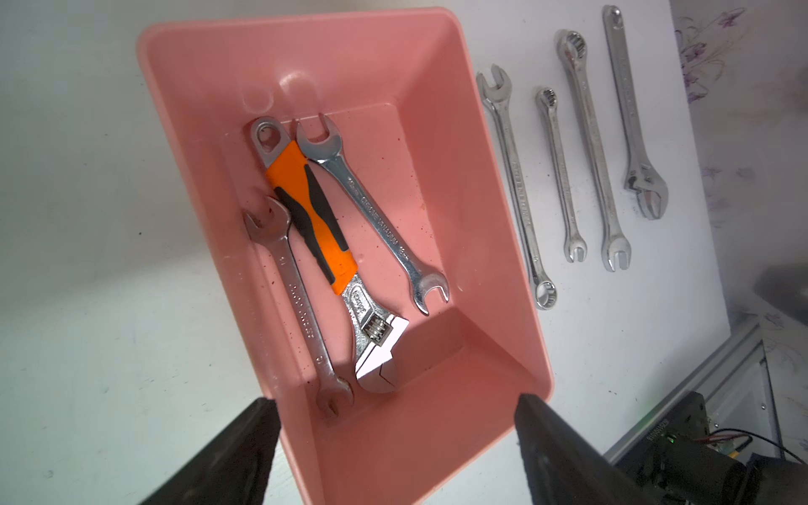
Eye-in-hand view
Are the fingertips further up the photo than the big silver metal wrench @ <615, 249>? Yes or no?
No.

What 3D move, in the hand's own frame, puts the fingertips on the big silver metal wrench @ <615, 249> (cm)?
right 26, down 6, forward 24

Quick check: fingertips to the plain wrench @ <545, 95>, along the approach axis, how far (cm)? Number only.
27

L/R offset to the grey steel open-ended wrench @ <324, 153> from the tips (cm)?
left 6

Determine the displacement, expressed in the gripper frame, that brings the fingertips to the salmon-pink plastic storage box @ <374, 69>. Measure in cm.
left 2, up 10, forward 15

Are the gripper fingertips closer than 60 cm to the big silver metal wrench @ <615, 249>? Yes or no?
Yes.

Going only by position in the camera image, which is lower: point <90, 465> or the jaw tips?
Point <90, 465>.

